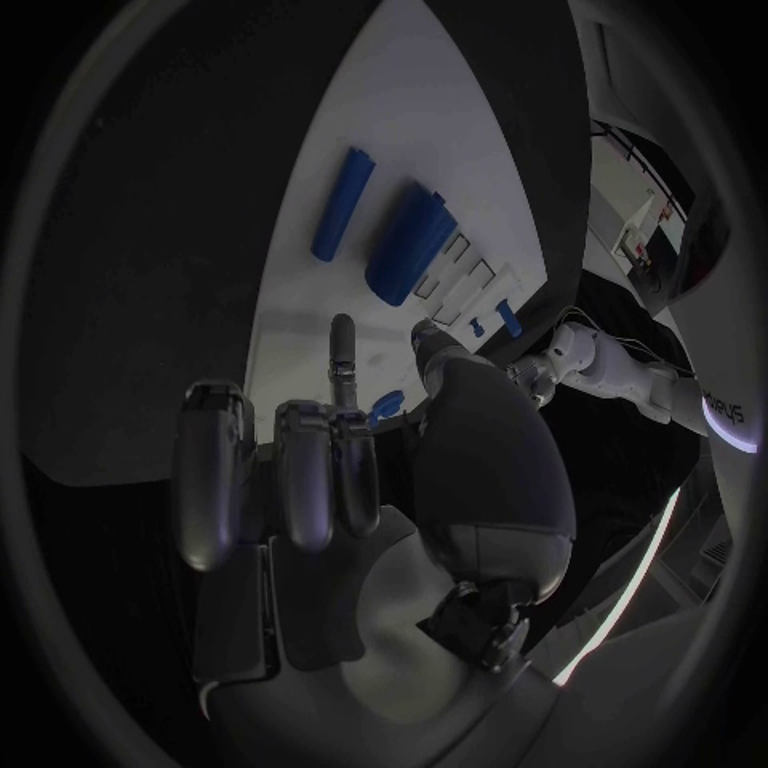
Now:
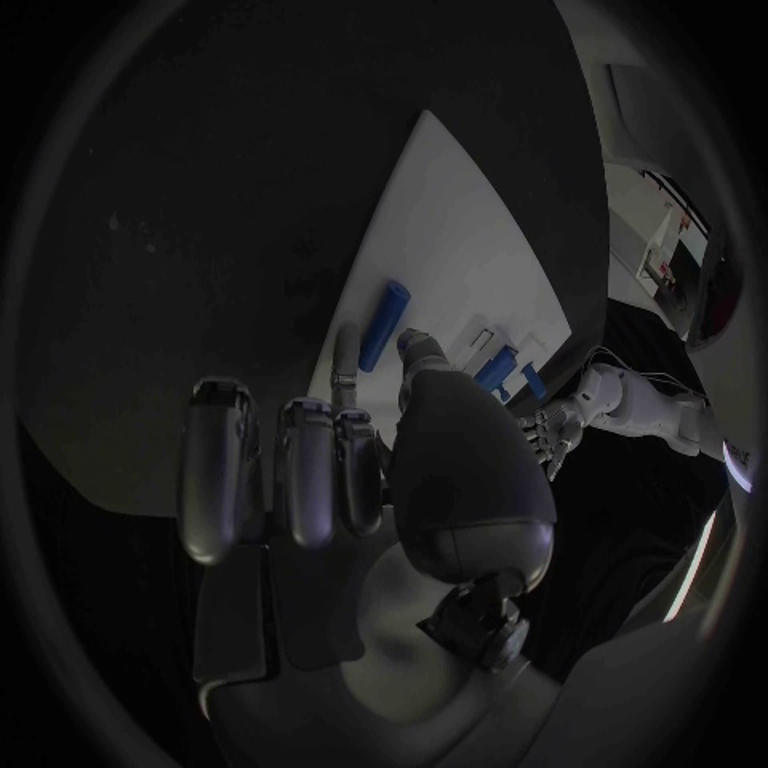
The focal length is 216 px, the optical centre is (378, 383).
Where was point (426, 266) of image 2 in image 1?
[395, 140]
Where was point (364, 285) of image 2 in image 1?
[320, 150]
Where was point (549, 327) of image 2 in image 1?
[527, 260]
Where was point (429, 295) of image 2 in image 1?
[398, 178]
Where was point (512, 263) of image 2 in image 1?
[492, 167]
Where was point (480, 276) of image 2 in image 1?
[457, 170]
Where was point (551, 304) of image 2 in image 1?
[530, 235]
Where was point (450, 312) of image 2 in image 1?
hidden
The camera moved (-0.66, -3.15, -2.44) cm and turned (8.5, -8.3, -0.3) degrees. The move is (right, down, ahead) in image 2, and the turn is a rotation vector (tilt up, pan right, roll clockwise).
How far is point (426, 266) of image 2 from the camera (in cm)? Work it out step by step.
Same point in image 1: (395, 140)
Lens distortion: too large to triangulate
Depth by eye ~ 12.2 cm
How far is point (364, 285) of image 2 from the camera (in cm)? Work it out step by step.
Same point in image 1: (320, 150)
Lens distortion: too large to triangulate
Depth by eye ~ 11.7 cm
